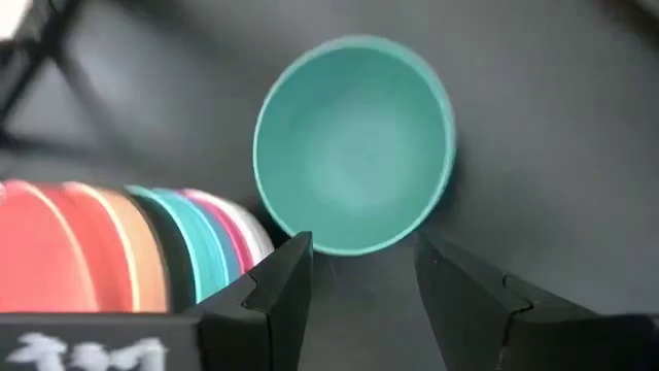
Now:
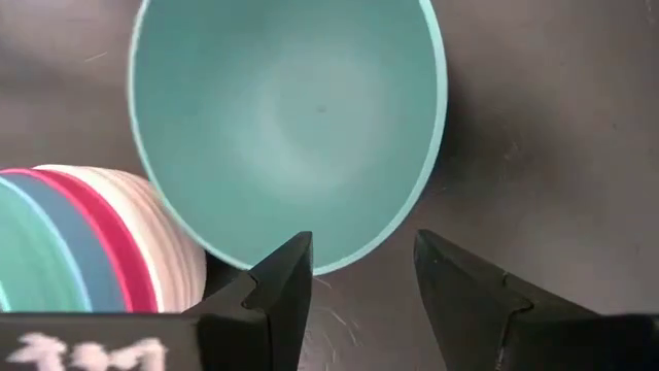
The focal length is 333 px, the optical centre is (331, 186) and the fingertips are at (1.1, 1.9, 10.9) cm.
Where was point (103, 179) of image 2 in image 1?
[227, 207]
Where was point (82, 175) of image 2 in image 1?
[216, 202]
